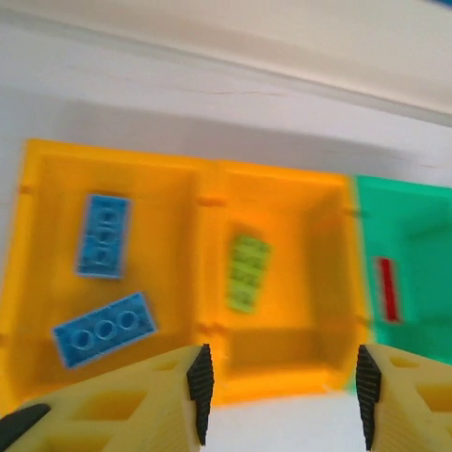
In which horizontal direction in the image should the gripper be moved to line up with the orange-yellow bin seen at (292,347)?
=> right
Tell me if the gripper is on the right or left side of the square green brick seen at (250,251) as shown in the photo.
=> right
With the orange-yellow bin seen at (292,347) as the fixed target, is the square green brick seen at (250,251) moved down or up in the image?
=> down
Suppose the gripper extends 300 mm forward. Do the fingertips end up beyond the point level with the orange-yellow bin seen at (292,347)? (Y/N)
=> Y
